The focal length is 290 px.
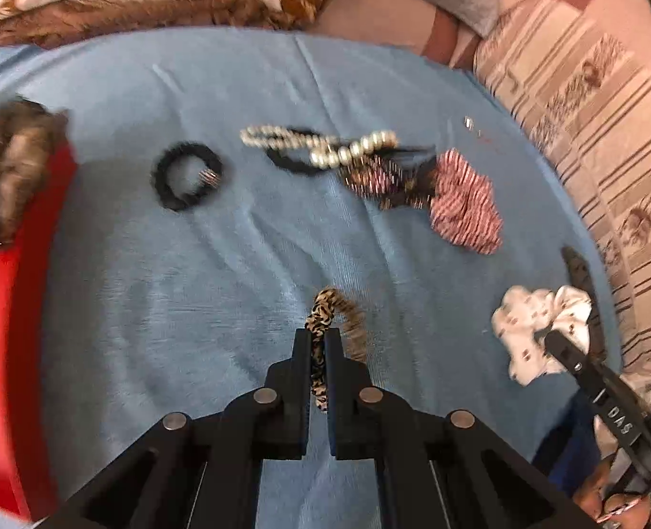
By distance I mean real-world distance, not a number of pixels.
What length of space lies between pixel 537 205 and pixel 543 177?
13.3 centimetres

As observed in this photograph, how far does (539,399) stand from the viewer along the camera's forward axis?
0.627ft

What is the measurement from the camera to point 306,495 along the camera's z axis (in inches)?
4.52

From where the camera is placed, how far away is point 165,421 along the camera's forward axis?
0.063m

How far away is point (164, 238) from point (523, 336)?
0.255m

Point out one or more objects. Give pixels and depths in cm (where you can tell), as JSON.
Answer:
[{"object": "brown furry scrunchie", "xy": [10, 175]}, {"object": "black hair tie", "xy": [187, 175]}, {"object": "red plaid scrunchie", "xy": [463, 208], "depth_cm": 22.3}, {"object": "leopard-print hair tie", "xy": [326, 312]}, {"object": "pearl string", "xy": [320, 146]}]

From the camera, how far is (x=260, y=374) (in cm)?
14.1

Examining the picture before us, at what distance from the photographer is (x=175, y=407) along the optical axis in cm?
11.7

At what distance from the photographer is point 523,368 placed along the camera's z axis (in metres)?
0.169

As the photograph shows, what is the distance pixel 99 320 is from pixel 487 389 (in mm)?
257

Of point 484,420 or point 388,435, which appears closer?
point 388,435

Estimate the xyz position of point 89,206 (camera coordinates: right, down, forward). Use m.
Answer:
(-0.157, -0.038, 0.146)

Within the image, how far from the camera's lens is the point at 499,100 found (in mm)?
476

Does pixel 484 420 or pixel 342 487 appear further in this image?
pixel 484 420

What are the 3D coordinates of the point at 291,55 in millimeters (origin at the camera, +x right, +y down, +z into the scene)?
(-43, -269, 306)

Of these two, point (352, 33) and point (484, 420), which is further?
point (352, 33)

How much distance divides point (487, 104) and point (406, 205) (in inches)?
17.74

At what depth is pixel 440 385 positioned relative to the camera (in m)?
0.170
